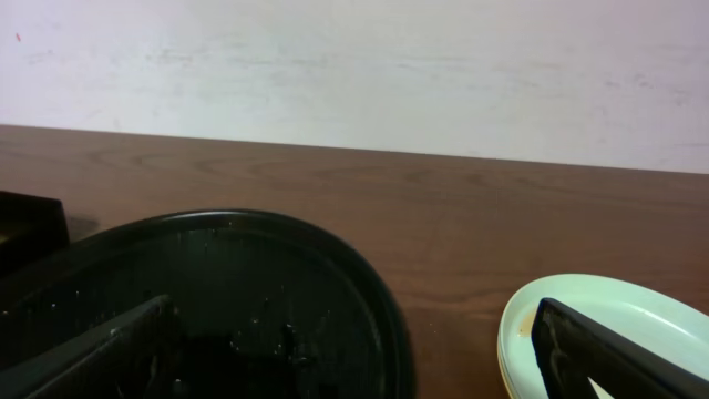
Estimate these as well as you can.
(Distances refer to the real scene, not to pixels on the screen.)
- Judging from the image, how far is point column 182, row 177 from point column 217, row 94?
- 0.169 meters
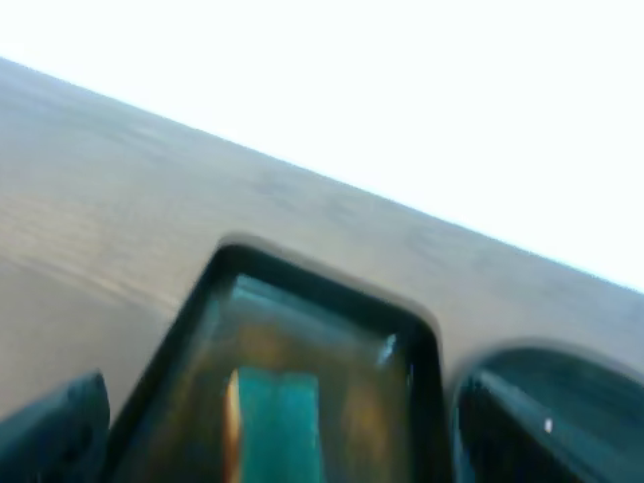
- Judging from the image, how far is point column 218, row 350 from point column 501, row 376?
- 0.252 meters
